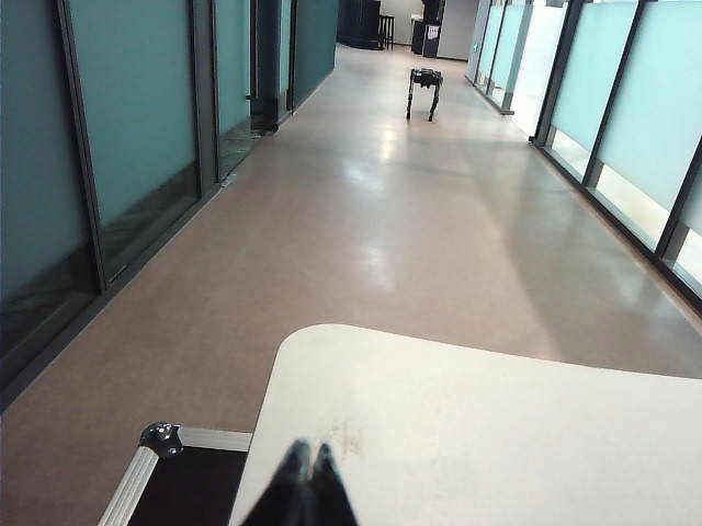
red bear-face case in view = 0
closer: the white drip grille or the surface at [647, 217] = White drip grille not found
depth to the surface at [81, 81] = 1.44 m
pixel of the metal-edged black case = [176, 482]
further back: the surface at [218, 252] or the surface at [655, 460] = The surface at [218, 252]
